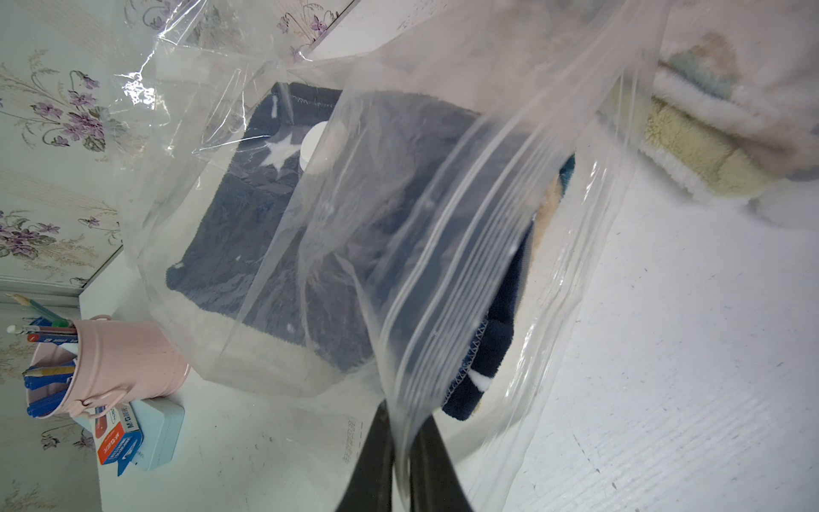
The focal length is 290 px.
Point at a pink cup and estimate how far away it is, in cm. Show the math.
Pixel: (132, 367)
Endpoints: (98, 315), (116, 403)
Size in the image = √((116 − 98)² + (403 − 315)²) = 90 px
Real size ≈ 9.4 cm
Depth = focal length × real size ÷ size in the image = 290 × 9.4 ÷ 90 = 30.3 cm
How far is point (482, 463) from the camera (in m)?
0.24
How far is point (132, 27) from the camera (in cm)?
34.5
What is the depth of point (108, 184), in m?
0.45
